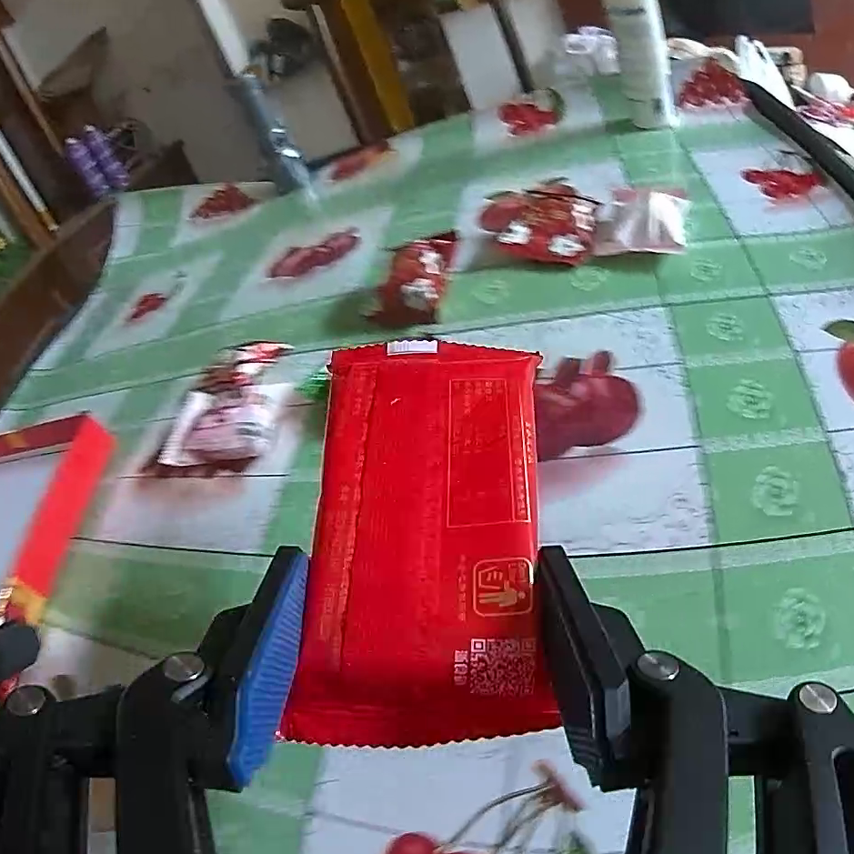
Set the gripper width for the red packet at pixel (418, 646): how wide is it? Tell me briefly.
About 47mm across.
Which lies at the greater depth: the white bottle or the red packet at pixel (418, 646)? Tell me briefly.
Looks like the white bottle.
